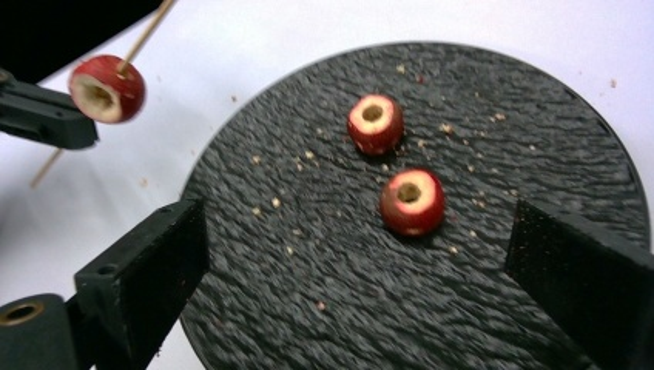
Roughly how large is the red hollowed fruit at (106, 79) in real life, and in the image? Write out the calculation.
Actual span ≈ 3.1 cm
Edge pixels: (106, 56), (106, 122)
Apparent span = 122 - 56 = 66 px
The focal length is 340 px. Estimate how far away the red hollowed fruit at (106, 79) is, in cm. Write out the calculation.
Depth = focal length × actual span / apparent span = 340 × 3.1 / 66 = 16.0 cm
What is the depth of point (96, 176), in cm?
26.1
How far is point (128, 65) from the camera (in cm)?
15.6
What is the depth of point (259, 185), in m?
0.191
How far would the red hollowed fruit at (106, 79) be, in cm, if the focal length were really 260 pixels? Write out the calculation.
Depth = focal length × actual span / apparent span = 260 × 3.1 / 66 = 12.2 cm
